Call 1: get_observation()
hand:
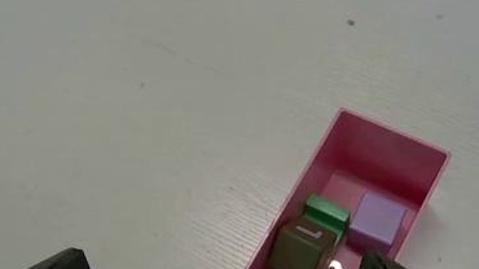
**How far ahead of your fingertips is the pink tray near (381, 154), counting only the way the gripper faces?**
about 6.3 in

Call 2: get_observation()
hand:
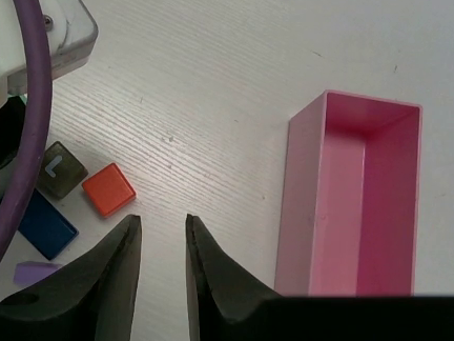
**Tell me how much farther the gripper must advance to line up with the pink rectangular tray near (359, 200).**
about 5.0 in

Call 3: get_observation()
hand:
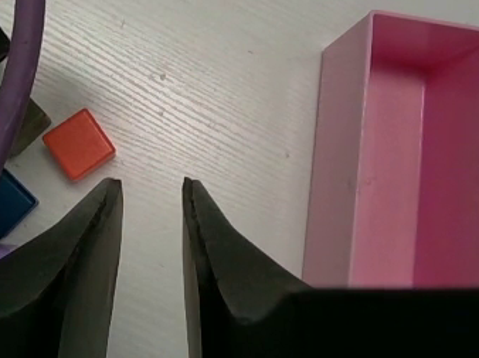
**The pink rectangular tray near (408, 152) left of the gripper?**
nope

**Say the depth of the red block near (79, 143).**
about 11.9 in

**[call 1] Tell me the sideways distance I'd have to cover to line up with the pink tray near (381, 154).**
right: 3.8 in

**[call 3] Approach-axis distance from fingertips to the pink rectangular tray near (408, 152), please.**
about 5.1 in

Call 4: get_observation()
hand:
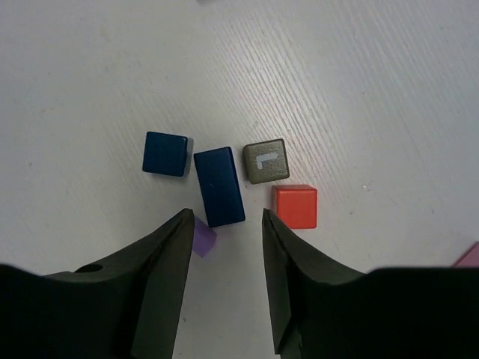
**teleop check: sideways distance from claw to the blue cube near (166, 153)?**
left: 1.8 in

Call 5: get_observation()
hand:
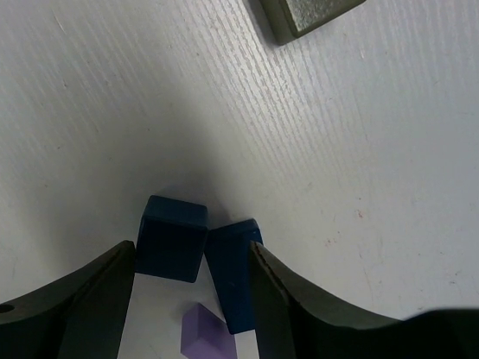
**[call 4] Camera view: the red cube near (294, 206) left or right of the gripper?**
right

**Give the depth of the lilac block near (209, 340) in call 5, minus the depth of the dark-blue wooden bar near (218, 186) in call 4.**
-2.1 in

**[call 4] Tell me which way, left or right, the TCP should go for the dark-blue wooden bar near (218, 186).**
left

